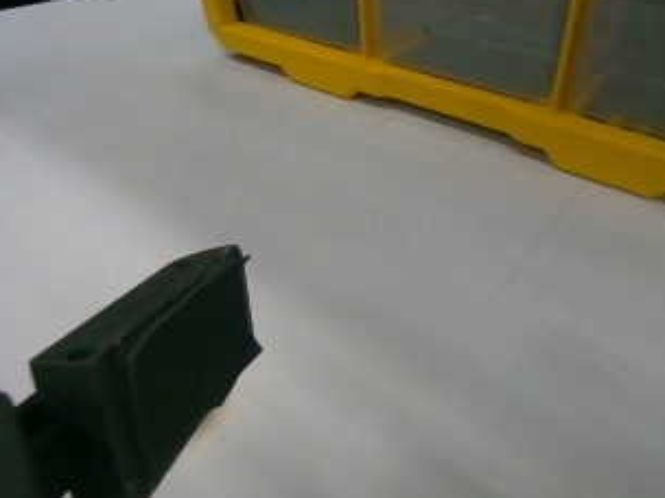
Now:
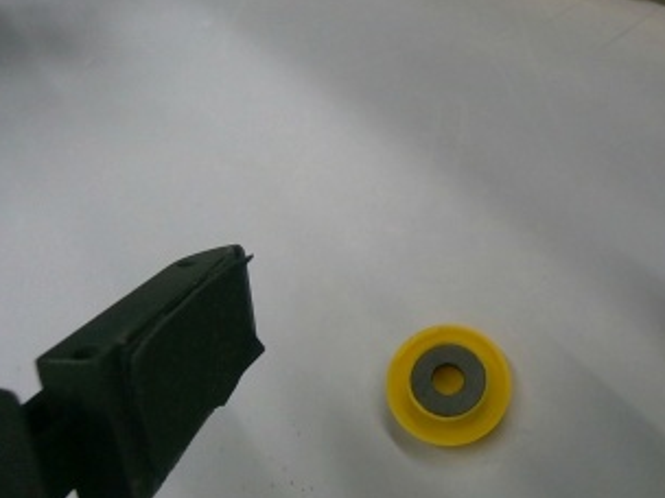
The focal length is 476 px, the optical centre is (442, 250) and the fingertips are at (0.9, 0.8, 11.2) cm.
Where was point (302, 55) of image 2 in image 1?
[92, 158]
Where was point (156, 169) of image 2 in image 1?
out of view
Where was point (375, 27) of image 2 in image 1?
[164, 134]
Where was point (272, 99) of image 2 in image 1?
[55, 194]
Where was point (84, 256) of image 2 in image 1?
out of view
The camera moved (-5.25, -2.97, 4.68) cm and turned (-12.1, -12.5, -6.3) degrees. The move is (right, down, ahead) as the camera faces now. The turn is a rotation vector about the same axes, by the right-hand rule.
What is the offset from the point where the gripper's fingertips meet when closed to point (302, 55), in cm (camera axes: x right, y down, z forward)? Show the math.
Same point in image 1: (92, 158)
Lens distortion: small
Corrected for the turn = (92, 158) rotated by (12.1, 12.5, 6.3) degrees = (231, 35)
Shift in x = 231 - 302 = -71 px
Pixels from centre = 231 - 442 = -211 px
Depth = (focal length × move right - pixels from centre × move ahead) / shift = (476 × (-5.25) - (-211) × 4.68) / (-71) = (-2499 - (-987.48)) / (-71) = -1511.52 / (-71) = 21.3 cm
Right of the camera = (x - centre x) × depth / focal length = (302 - 442) × 21.3 / 476 = -6.3 cm
Down from the camera = (y - centre y) × depth / focal length = (55 - 250) × 21.3 / 476 = -8.7 cm
From the fingertips = (right, down, depth) - fingertips = (-6.3, -8.7, 21.3) - (0.9, 0.8, 11.2) = (-7.2, -9.5, 10.1) cm
Would the fingertips close on that exact spot? no
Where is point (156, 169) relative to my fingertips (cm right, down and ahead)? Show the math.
Same point in image 1: out of view, so can't triangulate
Estimated depth ≈ 16.8 cm
Right of the camera = (x - centre x) × depth / focal length = (156 - 442) × 16.8 / 476 = -10.1 cm
Down from the camera = (y - centre y) × depth / focal length = (169 - 250) × 16.8 / 476 = -2.9 cm
From the fingertips = (right, down, depth) - fingertips = (-10.1, -2.9, 16.8) - (0.9, 0.8, 11.2) = (-11.0, -3.7, 5.6) cm
Would the fingertips close on that exact spot? no
